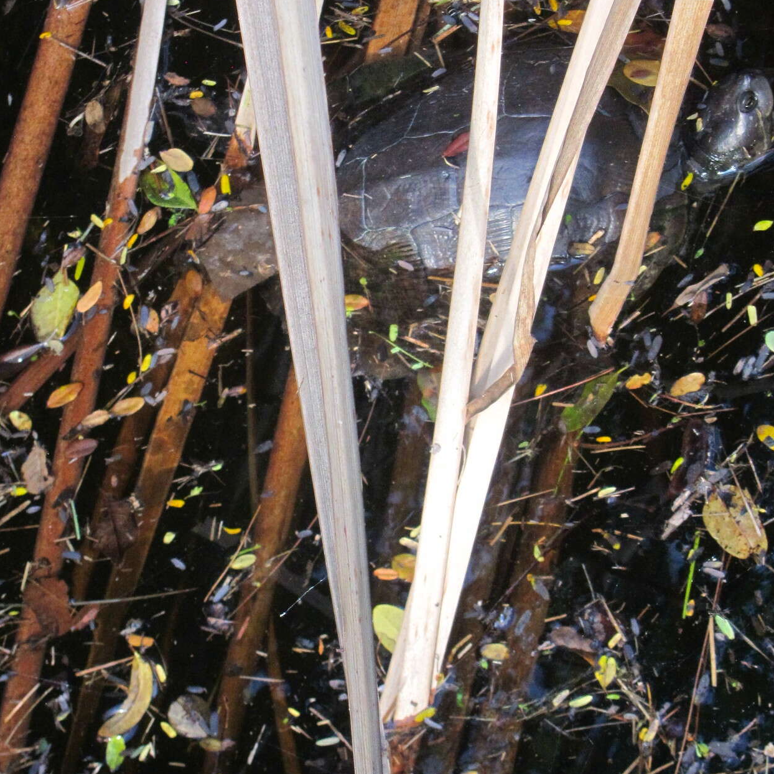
object length the yellow leaf at [131, 700] = 2.1 inches.
